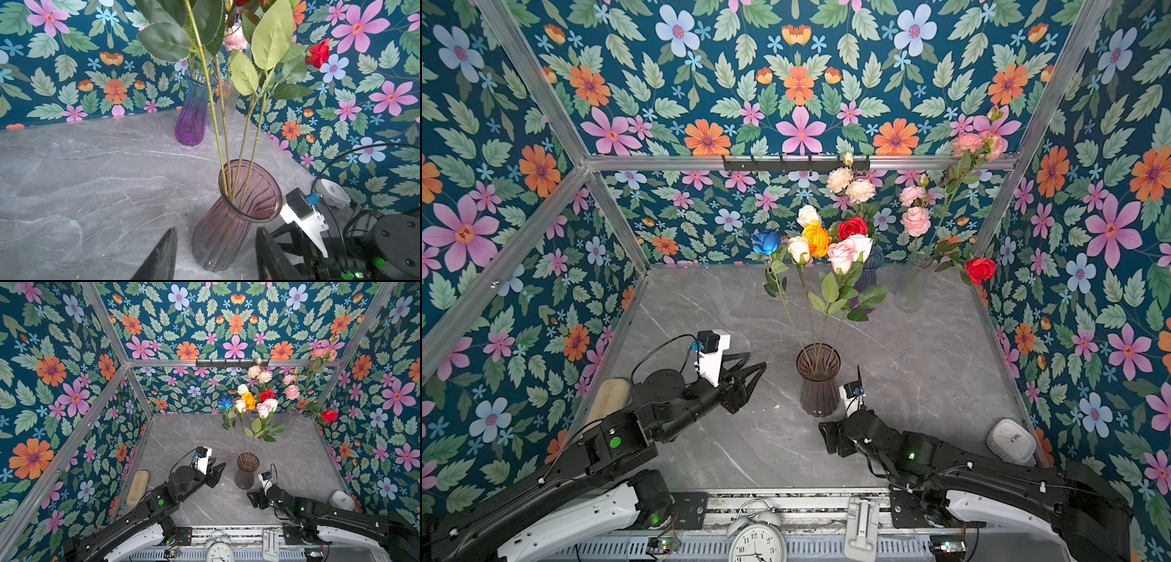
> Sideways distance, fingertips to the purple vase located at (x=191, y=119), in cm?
left 8.0
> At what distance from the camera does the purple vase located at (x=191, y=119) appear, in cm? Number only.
51.5
